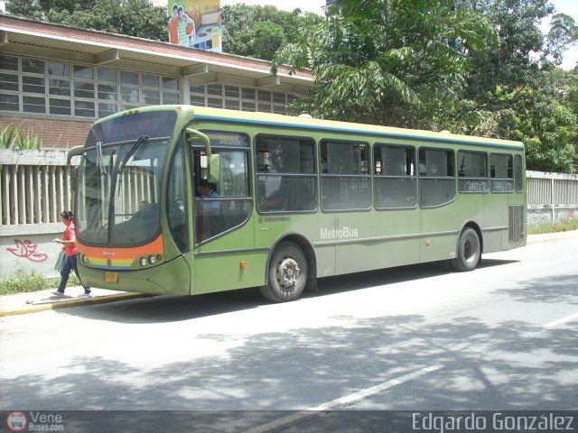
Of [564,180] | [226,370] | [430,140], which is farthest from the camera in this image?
[564,180]

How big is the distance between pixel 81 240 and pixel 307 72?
50.7ft

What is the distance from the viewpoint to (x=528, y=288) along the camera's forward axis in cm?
1127

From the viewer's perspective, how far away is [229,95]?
23.2m

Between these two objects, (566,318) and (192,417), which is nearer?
(192,417)

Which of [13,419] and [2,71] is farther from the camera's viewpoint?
[2,71]

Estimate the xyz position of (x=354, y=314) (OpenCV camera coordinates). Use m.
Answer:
(0.97, 1.45, 9.27)

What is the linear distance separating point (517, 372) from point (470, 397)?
38.5 inches

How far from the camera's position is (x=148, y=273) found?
8984 mm

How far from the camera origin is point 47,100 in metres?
18.7

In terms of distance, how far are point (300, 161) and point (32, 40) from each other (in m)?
10.7

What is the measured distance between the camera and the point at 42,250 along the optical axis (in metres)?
12.5

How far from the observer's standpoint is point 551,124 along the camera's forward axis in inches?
1079

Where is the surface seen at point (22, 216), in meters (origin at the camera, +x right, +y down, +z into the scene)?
(-5.24, -0.01, 12.30)

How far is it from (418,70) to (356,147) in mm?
8209

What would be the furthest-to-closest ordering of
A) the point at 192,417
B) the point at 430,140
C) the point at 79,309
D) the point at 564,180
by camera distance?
the point at 564,180
the point at 430,140
the point at 79,309
the point at 192,417

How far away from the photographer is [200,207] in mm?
9109

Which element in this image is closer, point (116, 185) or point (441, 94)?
point (116, 185)

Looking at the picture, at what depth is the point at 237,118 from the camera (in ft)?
32.1

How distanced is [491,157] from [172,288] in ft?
31.3

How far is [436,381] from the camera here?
18.8ft

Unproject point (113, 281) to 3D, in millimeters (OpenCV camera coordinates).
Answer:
(-2637, 983, 9398)

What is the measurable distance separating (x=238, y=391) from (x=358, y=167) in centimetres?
702
